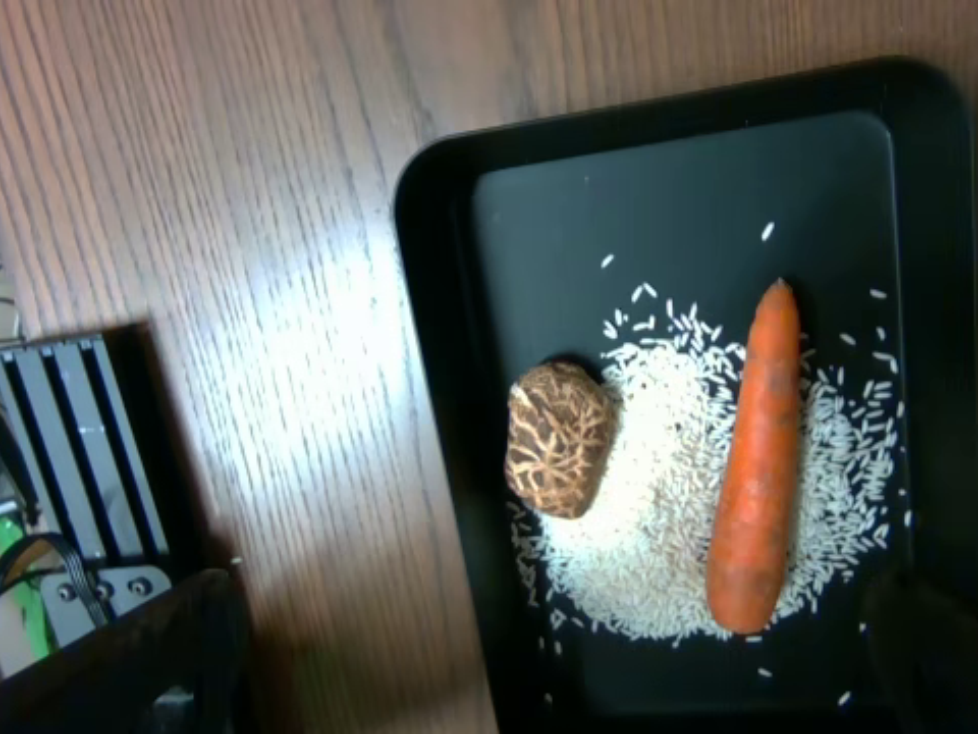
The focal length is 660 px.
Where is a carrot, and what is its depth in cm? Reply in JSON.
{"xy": [748, 537], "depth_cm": 25.2}
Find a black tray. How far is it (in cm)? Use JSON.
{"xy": [826, 153], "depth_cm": 23.9}
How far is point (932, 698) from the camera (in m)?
0.08
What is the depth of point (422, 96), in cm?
25.6
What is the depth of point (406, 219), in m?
0.23
